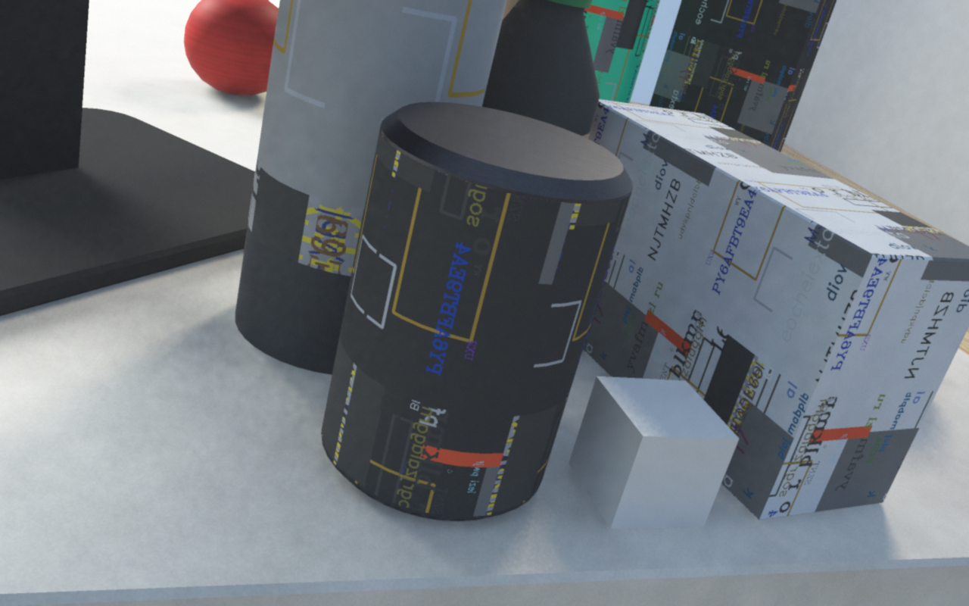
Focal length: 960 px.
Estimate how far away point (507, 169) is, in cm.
24.2
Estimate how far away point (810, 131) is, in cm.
529.4
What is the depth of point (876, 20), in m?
4.89
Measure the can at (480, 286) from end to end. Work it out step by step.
Real size ≈ 12.4 cm
Edges: (434, 519), (515, 114)
Size in the image = √((515 - 434)² + (519 - 114)²) = 413 px
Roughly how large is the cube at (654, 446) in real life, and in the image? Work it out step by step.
Real size ≈ 5.3 cm
Edges: (628, 528), (676, 380)
Size in the image = √((676 - 628)² + (528 - 380)²) = 156 px
